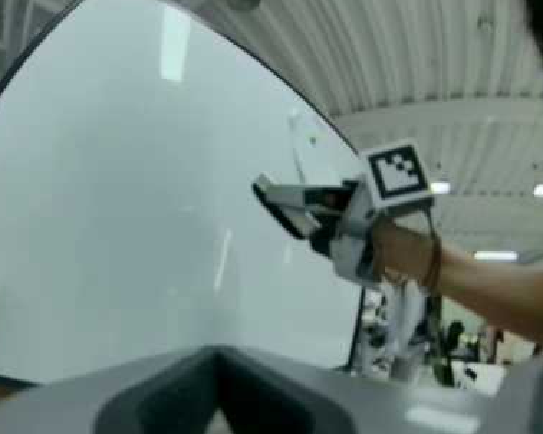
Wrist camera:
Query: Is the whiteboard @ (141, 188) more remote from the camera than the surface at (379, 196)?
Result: Yes.
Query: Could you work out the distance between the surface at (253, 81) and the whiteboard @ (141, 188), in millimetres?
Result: 445 millimetres.
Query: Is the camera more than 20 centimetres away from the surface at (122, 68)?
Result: Yes.
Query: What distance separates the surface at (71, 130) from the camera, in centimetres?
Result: 24.5 centimetres.
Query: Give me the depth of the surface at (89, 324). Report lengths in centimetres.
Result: 22.7 centimetres.
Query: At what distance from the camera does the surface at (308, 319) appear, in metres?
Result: 0.589 metres.
